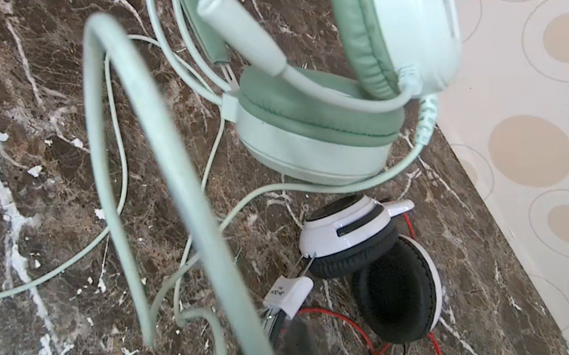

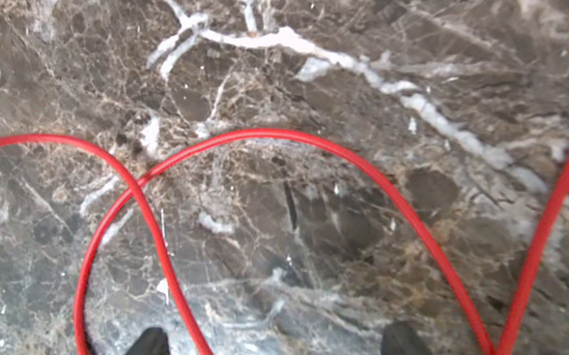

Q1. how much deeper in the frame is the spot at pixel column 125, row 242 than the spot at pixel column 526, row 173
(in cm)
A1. 4.3cm

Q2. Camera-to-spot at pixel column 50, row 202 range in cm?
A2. 18.1cm

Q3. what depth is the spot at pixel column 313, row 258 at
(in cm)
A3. 14.4cm

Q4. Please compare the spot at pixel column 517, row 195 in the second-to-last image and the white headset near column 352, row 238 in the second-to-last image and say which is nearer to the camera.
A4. the white headset near column 352, row 238 in the second-to-last image

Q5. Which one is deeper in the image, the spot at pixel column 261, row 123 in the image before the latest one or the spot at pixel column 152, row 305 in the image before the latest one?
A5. the spot at pixel column 152, row 305 in the image before the latest one

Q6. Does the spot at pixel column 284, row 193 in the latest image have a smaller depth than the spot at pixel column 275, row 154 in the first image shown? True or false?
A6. true

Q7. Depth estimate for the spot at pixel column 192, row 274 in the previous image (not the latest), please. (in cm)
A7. 37.9cm

